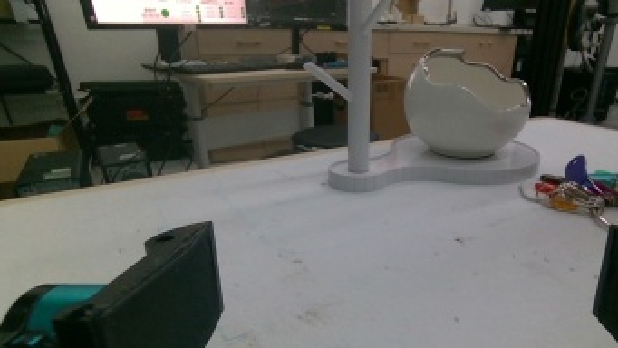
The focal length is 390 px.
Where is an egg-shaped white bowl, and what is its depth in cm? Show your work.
Pixel: (468, 104)
Edges: (408, 81), (515, 135)
Apparent size = sqrt((515 - 408)^2 + (135 - 81)^2) = 120 px
True size ≈ 12.4 cm
Distance = focal length * true size / apparent size = 390 * 12.4 / 120 = 40.3 cm
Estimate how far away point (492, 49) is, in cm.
333.5
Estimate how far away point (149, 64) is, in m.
2.642
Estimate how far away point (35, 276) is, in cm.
23.0
